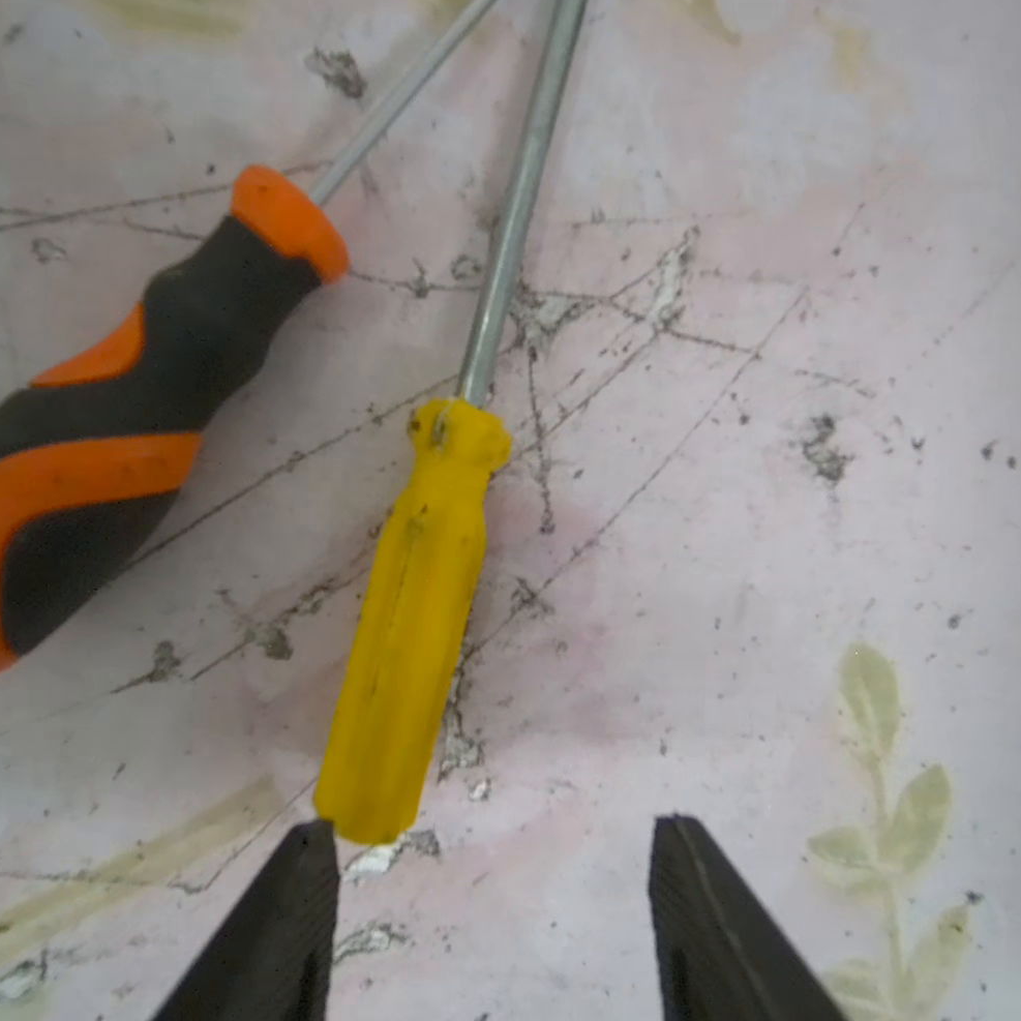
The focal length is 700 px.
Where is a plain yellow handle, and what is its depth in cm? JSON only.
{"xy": [417, 616], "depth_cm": 10.9}
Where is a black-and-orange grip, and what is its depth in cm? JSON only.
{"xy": [94, 443], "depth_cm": 9.2}
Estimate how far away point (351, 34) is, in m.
0.115
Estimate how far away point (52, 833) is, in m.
0.118
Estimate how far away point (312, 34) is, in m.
0.114
